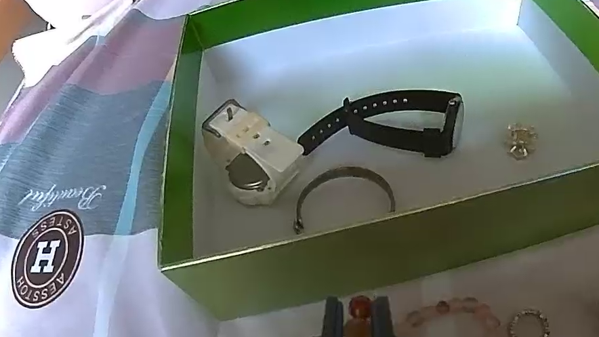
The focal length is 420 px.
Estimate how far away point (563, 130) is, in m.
0.26
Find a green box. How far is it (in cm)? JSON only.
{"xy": [404, 245], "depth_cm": 18.0}
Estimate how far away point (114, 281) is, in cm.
23.2
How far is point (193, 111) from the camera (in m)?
0.24
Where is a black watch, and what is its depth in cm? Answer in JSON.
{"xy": [430, 141], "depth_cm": 24.3}
